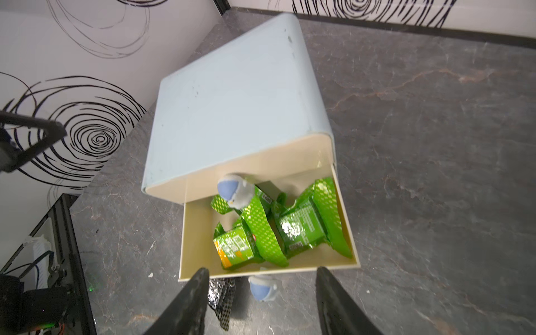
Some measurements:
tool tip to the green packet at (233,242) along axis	8 cm
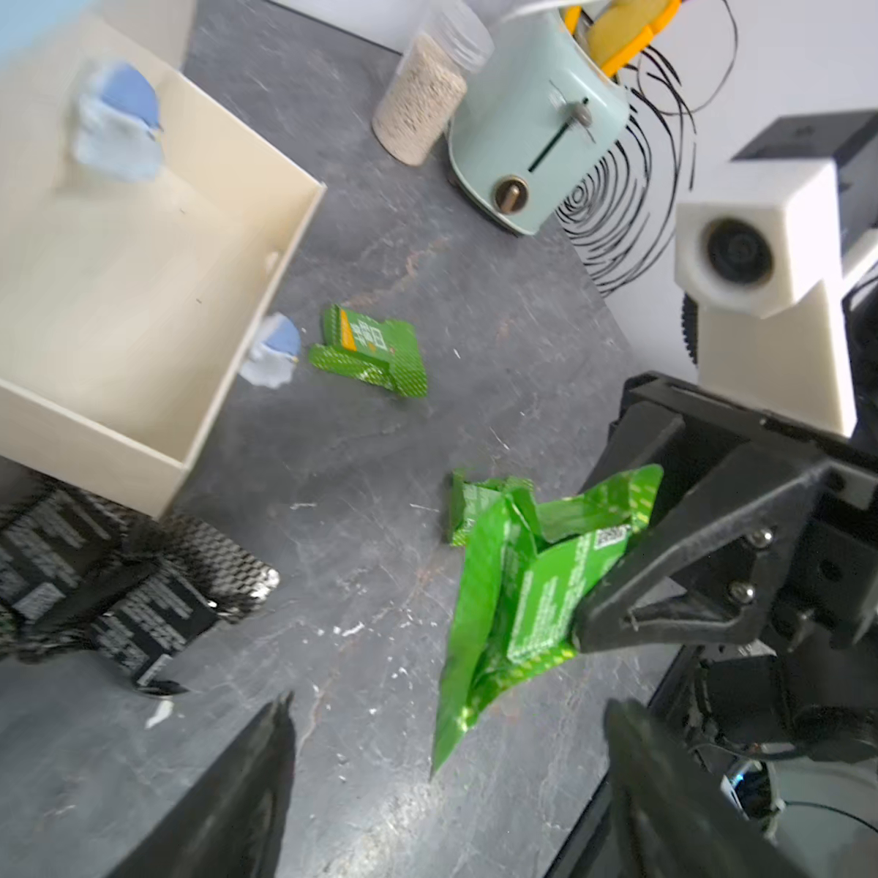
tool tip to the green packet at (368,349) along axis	28 cm
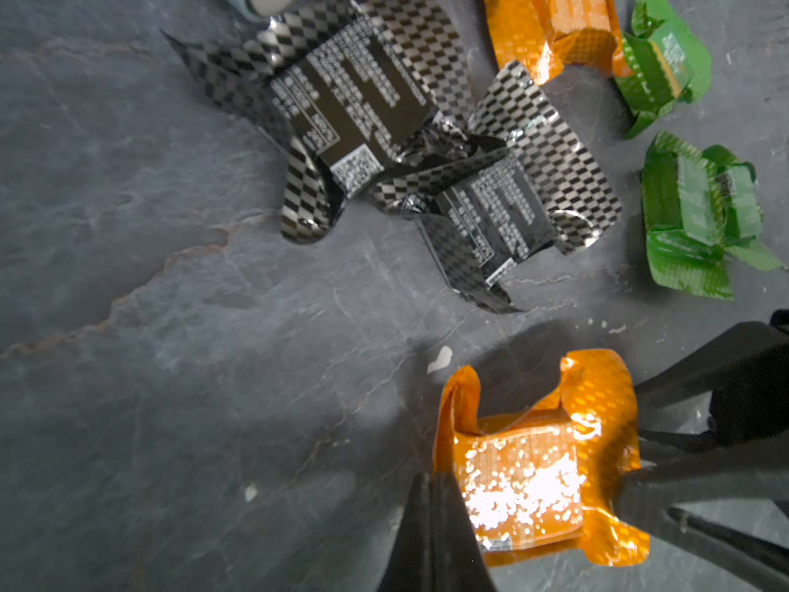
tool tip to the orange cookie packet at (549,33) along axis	11 cm
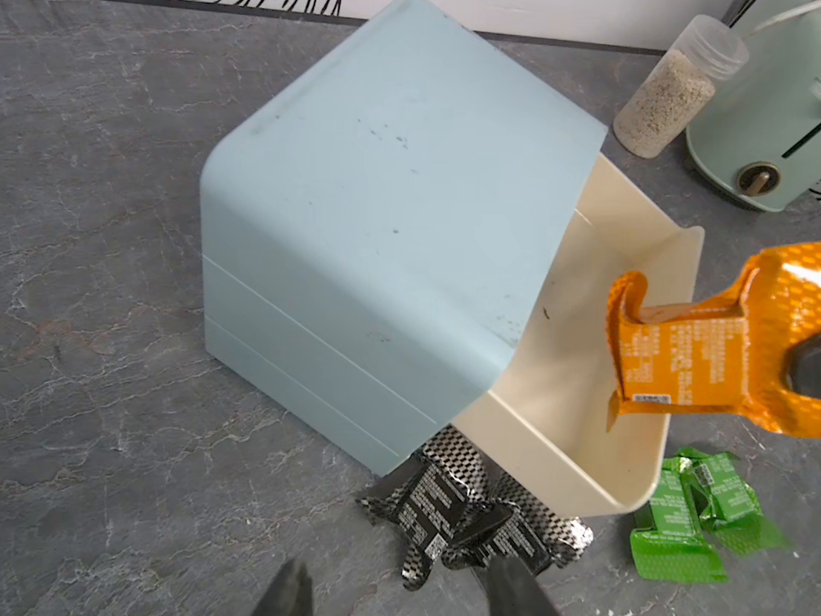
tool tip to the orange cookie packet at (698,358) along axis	9 cm
